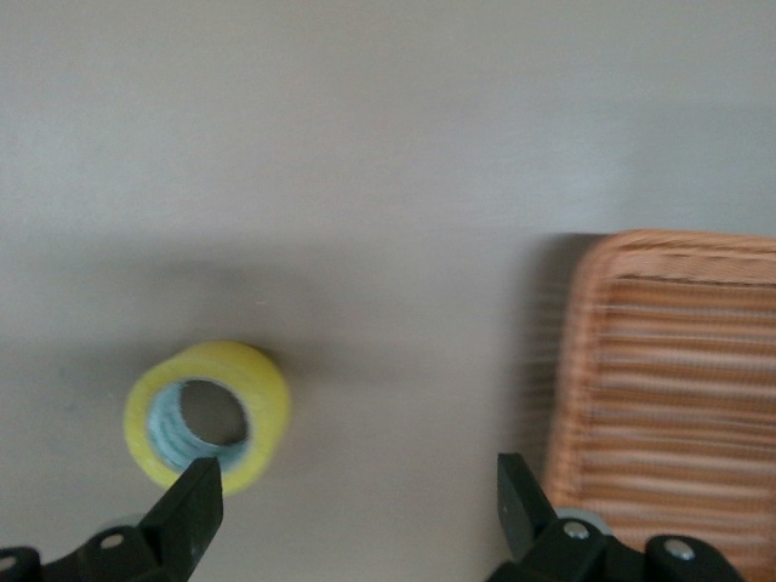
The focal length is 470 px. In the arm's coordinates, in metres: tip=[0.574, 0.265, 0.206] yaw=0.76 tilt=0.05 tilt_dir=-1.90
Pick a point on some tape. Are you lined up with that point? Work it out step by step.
Tape: at (163, 445)
Where the gripper would land: (386, 332)
Offset right in the image ≈ -0.168 m
Offset up in the image ≈ -0.080 m
Image right, in the arm's axes = (cos(yaw), sin(yaw)) = (cos(0.76), sin(0.76)) = (0.725, 0.689)
Image up, in the arm's axes = (-sin(yaw), cos(yaw)) = (-0.689, 0.725)
Move = offset right · image right + offset up · image up = -0.168 · (0.725, 0.689) + (-0.080) · (-0.689, 0.725) = (-0.067, -0.174) m
Goal = tip + move = (0.574, 0.265) + (-0.067, -0.174) = (0.507, 0.091) m
Length of the move = √((-0.067)² + (-0.174)²) = 0.186 m
Lined up (within 0.02 m)? 0.186 ≥ 0.02, so no
